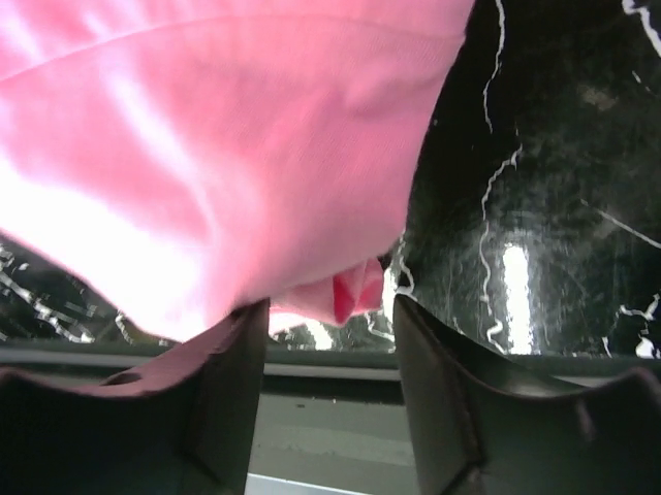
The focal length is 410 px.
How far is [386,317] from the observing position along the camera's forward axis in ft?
0.538

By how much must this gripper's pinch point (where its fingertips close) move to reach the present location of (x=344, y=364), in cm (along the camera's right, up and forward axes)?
(0.7, -3.6, 5.0)

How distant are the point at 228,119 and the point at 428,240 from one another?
7.3cm

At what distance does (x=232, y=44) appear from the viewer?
98 mm

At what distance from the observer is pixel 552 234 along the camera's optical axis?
0.395ft

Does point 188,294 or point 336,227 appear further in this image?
point 188,294

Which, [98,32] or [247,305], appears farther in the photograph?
[247,305]

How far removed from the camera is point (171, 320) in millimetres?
140

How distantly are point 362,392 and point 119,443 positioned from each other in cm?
17.1

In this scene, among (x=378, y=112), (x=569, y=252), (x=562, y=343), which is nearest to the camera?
(x=378, y=112)

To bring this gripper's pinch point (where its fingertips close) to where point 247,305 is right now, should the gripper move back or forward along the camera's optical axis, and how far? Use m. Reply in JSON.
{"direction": "back", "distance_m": 0.020}

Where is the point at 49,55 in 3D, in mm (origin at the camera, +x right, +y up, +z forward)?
(-72, 50, 101)

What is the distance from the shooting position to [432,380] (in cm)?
9.3

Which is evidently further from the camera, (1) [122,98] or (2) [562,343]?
(2) [562,343]

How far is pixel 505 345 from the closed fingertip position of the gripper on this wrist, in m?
0.071

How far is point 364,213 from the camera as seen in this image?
102 mm

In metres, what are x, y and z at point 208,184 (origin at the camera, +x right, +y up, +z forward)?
(-0.034, 0.018, 0.108)

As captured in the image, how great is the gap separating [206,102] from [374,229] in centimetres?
5.4

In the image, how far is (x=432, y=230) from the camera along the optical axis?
5.17 inches

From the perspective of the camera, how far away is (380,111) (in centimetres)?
9.7

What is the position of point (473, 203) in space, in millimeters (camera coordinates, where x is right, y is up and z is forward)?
(41, 14, 121)

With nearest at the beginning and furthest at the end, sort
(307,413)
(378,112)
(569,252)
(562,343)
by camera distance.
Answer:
1. (378,112)
2. (569,252)
3. (562,343)
4. (307,413)

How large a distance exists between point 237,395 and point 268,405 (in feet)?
0.508

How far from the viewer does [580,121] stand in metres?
0.098

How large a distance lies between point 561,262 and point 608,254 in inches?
0.50

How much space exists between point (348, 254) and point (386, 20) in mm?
56

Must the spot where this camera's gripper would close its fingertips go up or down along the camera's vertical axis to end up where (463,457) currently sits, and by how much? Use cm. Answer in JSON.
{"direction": "down", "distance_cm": 1.7}
